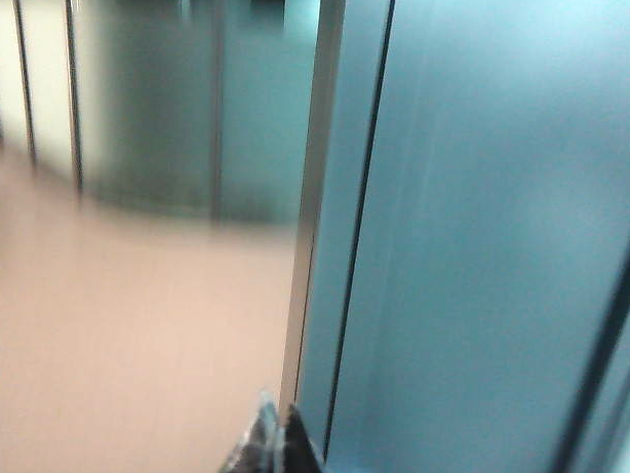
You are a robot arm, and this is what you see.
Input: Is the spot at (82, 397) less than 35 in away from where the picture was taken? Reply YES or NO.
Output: NO
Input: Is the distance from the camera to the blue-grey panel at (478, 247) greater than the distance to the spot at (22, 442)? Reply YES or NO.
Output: NO
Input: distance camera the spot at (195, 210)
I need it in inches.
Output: 116.5 in
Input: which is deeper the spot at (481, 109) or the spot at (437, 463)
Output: The spot at (437, 463)
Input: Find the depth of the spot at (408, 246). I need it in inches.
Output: 13.0 in
